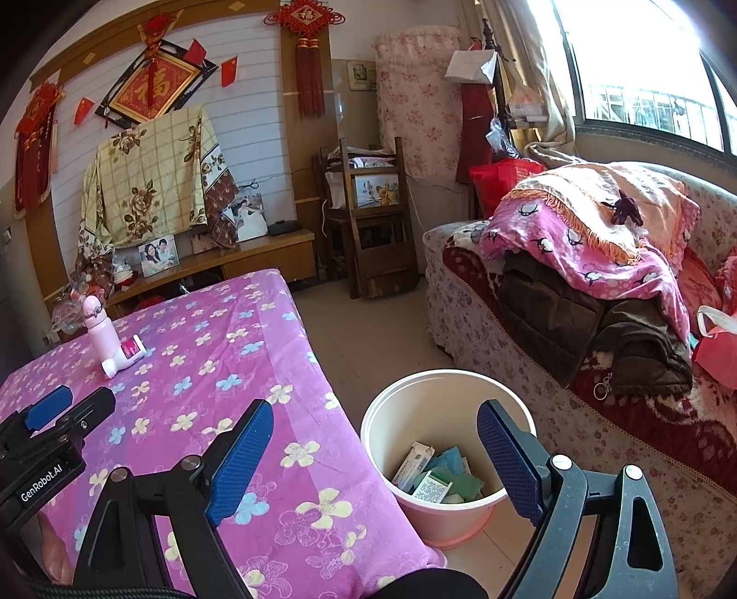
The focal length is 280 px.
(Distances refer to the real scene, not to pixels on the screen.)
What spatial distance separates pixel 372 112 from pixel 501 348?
1877 mm

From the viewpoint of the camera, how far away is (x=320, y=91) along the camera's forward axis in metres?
1.369

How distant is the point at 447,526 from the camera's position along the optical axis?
0.398 metres

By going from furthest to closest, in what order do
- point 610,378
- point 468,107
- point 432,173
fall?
1. point 432,173
2. point 468,107
3. point 610,378

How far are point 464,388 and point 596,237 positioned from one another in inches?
19.24

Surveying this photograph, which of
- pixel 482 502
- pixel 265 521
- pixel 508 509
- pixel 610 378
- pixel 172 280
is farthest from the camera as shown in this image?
pixel 172 280

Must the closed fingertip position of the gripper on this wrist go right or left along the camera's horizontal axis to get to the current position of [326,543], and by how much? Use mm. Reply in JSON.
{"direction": "left", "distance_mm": 39}

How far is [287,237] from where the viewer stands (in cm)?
151.3

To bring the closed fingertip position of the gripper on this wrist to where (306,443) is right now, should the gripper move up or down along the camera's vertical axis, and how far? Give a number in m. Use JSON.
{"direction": "down", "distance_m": 0.091}

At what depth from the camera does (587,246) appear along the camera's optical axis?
509 millimetres

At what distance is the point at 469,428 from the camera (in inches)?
20.39

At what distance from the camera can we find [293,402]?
1.135ft

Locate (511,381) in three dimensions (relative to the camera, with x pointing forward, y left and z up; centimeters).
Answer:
(72.2, -39.4, -15.4)

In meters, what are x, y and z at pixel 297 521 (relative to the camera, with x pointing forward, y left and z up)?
(0.206, 0.067, -0.175)

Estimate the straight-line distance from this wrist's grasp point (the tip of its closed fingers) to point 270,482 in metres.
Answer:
0.196

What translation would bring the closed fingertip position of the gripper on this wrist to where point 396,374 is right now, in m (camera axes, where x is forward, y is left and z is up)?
(0.935, -0.092, -0.144)

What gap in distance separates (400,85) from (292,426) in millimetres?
1884

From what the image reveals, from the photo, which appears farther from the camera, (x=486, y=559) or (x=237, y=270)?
(x=237, y=270)

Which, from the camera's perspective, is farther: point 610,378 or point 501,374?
point 501,374

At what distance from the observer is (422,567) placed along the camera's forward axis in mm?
166

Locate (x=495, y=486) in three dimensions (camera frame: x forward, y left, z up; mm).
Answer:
(450, -240, -309)

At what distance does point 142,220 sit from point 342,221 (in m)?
1.237

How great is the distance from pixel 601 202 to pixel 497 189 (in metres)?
0.398

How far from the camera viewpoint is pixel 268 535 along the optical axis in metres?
0.192

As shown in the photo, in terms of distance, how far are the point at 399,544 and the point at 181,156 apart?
6.160 feet

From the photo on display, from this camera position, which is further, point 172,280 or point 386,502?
point 172,280

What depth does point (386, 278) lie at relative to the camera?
1.592 meters
